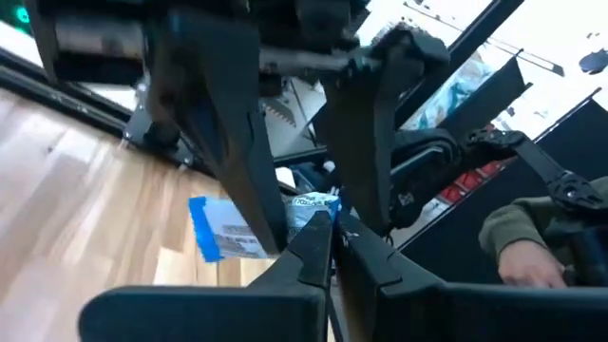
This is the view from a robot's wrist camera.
Input: How much distance separates the camera from the spot at (181, 148)?
Output: Around 59.3 cm.
Input: What's the distance from my viewpoint to the spot at (357, 209)?
Output: Around 14.9 cm.
Input: If you measured straight from the spot at (89, 47) to the spot at (137, 188) with a ruler, what would you get?
Output: Around 43.5 cm.
Input: what's the real distance the spot at (181, 148) to the spot at (507, 86)
Output: Around 214.8 cm.
Input: How far away does the spot at (89, 47) sit from the point where this was shot?
Output: Around 10.5 cm.
Input: how far away is the spot at (362, 187) from the camera in this shot
Output: Around 14.7 cm.
